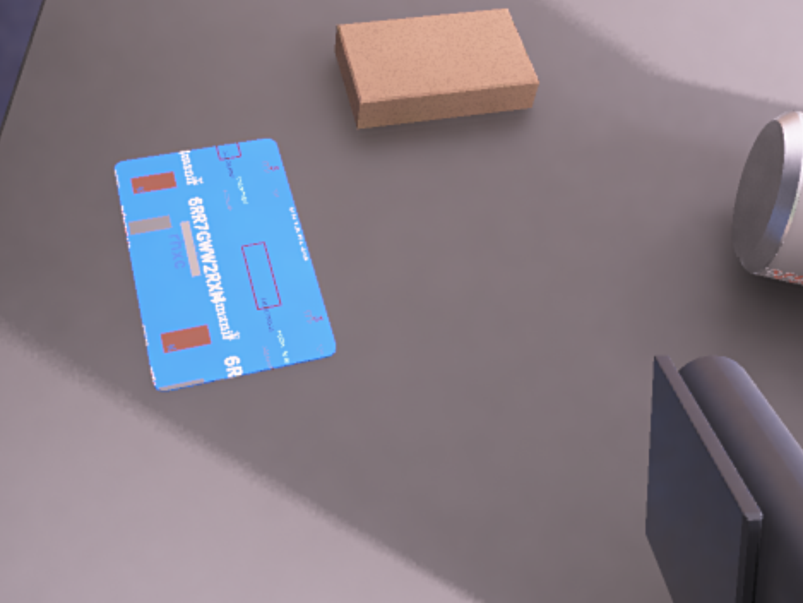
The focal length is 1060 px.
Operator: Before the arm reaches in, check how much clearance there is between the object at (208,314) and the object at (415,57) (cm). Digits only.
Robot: 2.9
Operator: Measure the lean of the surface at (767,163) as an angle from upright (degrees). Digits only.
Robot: 0
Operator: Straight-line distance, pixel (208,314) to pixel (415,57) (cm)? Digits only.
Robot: 11.9
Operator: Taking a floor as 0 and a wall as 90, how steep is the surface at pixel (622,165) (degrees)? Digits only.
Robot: 0
